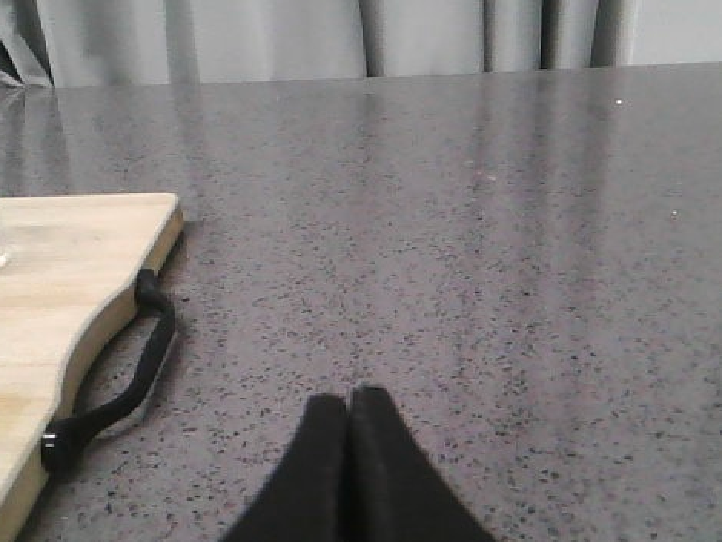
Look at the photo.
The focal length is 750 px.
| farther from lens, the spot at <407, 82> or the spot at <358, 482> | the spot at <407, 82> |
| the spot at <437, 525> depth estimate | 79mm |
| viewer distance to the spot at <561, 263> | 350mm |
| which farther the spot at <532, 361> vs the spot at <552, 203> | the spot at <552, 203> |
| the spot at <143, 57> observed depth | 707mm |
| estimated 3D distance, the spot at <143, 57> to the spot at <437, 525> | 702mm |
